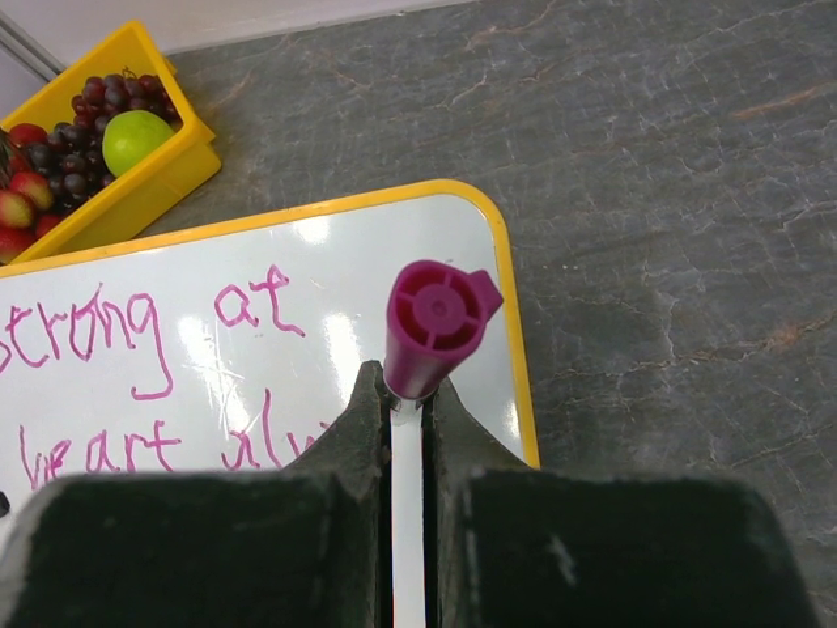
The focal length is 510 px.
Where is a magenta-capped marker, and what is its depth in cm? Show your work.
Location: (440, 308)
Edges: (388, 324), (481, 341)
Size in the image = √((481 − 388)² + (341 − 324)²) = 95 px
Actual size ≈ 1.3 cm
Depth = focal length × actual size ÷ size in the image = 510 × 1.3 ÷ 95 = 7.0 cm
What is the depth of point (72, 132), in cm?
52.9
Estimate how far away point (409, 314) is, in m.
0.069
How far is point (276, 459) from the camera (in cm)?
23.9
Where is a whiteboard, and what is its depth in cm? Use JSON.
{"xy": [199, 349], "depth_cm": 24.0}
